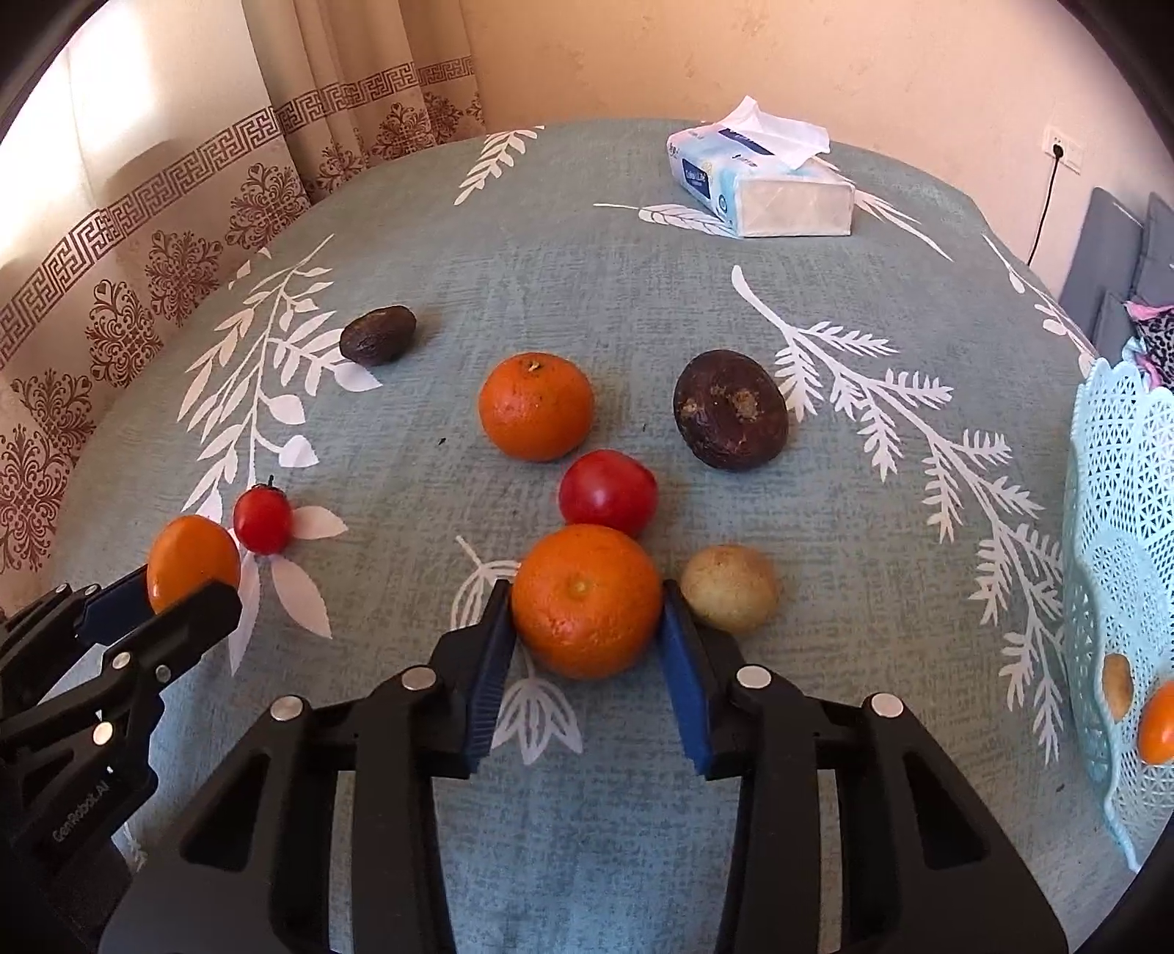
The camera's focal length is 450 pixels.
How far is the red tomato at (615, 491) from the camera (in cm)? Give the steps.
Physical span ≈ 2.9 cm
Endpoints: (560, 480), (658, 501)
Apparent span = sqrt((658 - 560)^2 + (501 - 480)^2) = 100 px
Depth = focal length * physical span / apparent span = 450 * 2.9 / 100 = 13.1 cm
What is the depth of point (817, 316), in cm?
18.8
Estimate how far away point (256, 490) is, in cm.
14.5
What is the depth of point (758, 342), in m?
0.182
